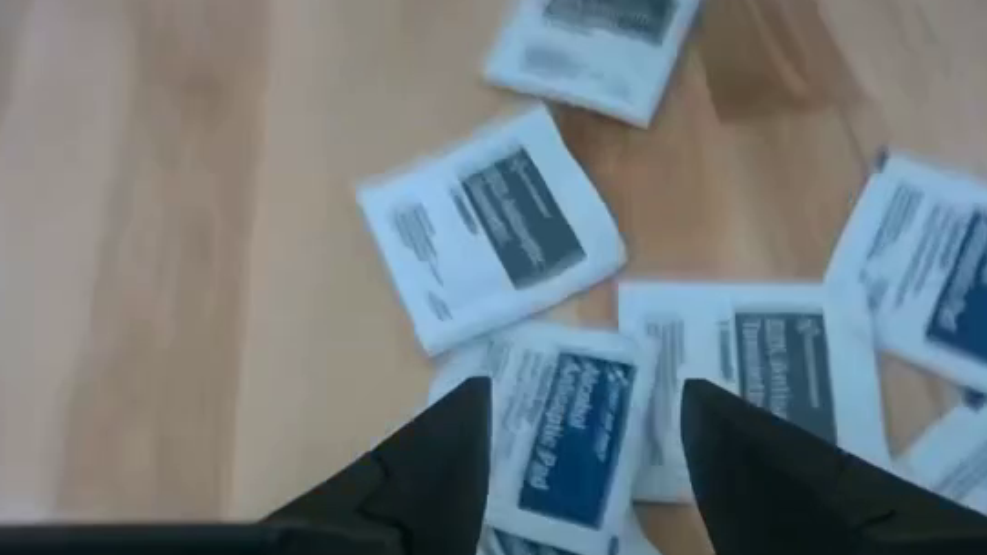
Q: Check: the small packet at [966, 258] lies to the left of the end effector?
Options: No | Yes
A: No
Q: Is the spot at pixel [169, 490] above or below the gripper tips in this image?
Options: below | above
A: below
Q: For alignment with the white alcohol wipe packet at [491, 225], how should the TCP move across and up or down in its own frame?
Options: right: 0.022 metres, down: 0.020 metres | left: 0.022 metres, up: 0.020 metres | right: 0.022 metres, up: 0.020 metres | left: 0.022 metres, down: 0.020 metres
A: left: 0.022 metres, up: 0.020 metres
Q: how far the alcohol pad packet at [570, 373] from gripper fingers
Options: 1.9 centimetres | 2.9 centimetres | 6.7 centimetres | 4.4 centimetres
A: 2.9 centimetres
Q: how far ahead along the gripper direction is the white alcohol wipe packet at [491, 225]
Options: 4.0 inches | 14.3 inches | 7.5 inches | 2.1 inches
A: 2.1 inches
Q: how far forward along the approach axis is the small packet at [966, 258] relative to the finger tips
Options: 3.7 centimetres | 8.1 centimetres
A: 3.7 centimetres
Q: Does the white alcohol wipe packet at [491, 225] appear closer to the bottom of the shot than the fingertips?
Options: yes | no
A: no
